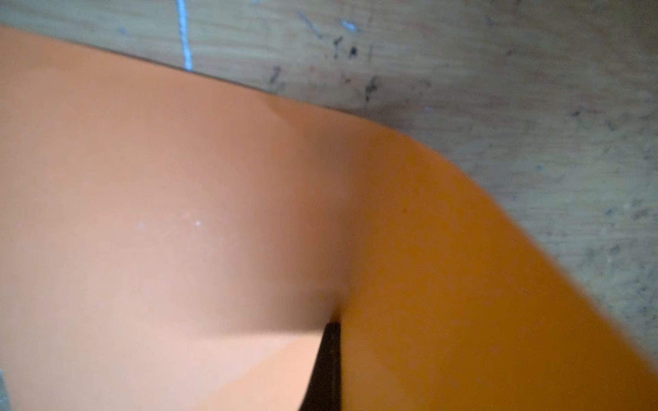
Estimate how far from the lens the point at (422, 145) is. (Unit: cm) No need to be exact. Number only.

7

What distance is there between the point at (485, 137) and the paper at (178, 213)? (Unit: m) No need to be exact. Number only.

0.10

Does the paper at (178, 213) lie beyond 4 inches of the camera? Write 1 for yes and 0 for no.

0

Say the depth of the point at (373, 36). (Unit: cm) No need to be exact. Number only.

6

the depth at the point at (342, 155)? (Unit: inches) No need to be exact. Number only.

3

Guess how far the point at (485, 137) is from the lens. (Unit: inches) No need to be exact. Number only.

3

